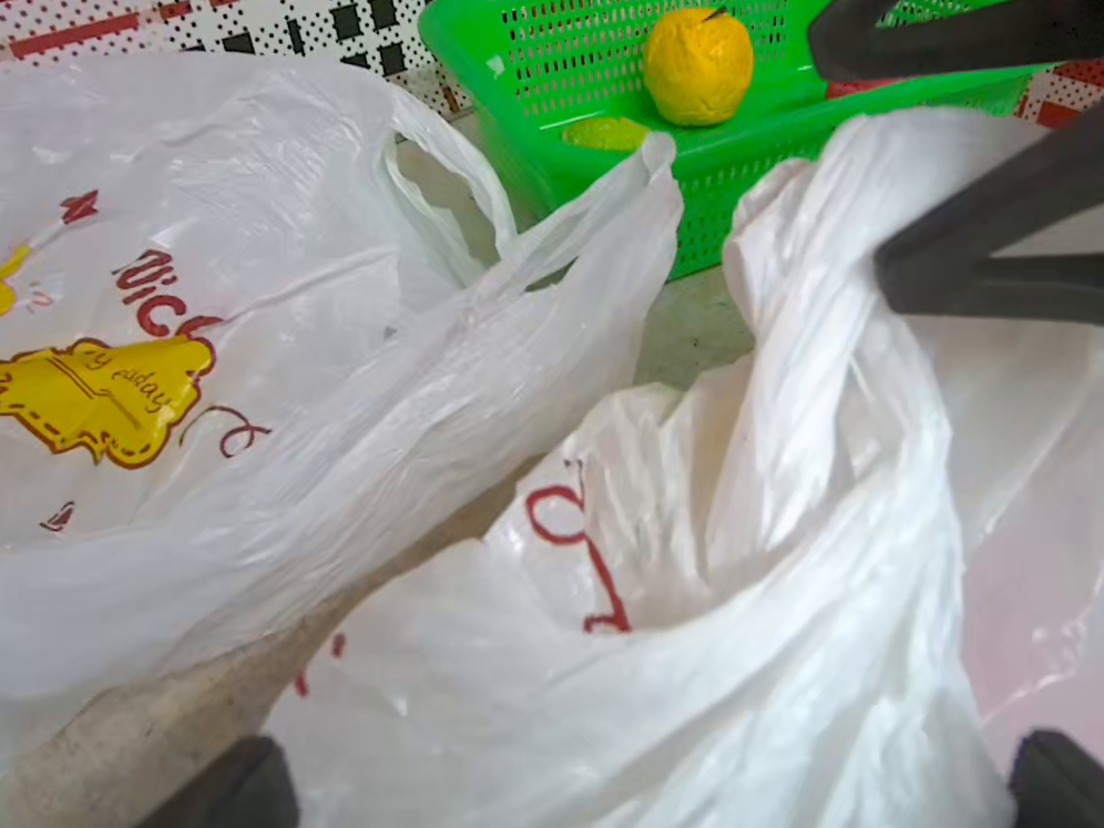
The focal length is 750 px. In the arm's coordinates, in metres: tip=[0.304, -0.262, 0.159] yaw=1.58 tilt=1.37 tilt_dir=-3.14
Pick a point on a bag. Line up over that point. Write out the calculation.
Bag: at (636, 747)
Where the gripper would land: (643, 786)
Offset right in the picture ≈ -0.001 m
Offset up in the picture ≈ 0.004 m
Picture right, in the arm's axes = (cos(yaw), sin(yaw)) = (cos(1.58), sin(1.58)) = (-0.009, 1.000)
Picture up, in the arm's axes = (-sin(yaw), cos(yaw)) = (-1.000, -0.009)
Move = offset right × picture right + offset up × picture up = -0.001 × (-0.009, 1.000) + 0.004 × (-1.000, -0.009) = (-0.004, -0.001) m
Goal = tip + move = (0.304, -0.262) + (-0.004, -0.001) = (0.300, -0.263) m
Length of the move = √((-0.004)² + (-0.001)²) = 0.004 m
Already lined up (within 0.02 m)? 0.004 < 0.02, so yes
